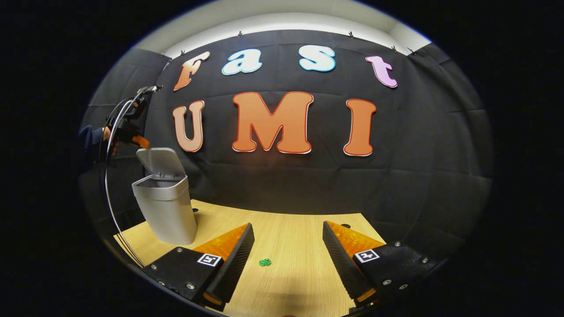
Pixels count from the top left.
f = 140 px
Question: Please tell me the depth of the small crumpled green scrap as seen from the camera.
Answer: 33.7 centimeters

